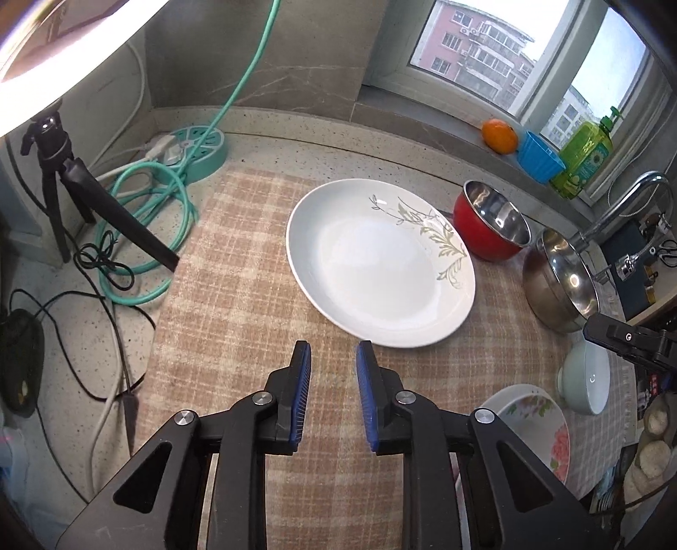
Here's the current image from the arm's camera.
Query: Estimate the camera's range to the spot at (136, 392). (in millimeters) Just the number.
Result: 157
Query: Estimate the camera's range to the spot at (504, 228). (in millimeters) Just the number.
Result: 285
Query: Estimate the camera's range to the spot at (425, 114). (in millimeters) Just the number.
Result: 358
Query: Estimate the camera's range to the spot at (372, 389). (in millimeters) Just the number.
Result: 84
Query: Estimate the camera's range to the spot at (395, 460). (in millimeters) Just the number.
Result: 161
